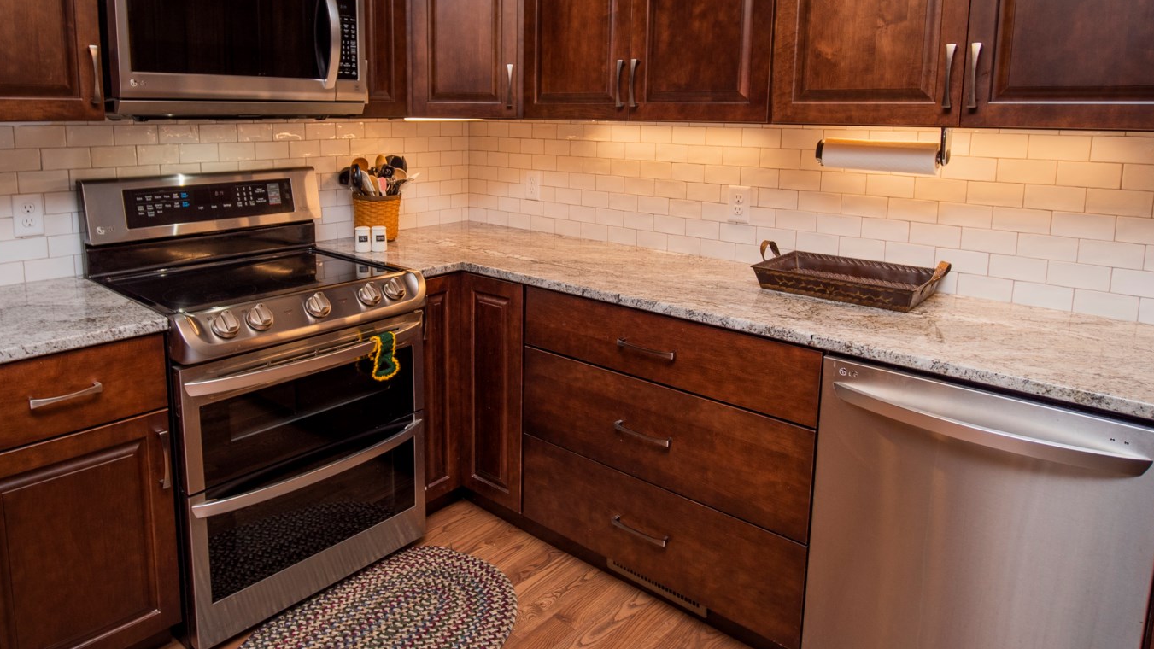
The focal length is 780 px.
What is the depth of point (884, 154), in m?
2.07
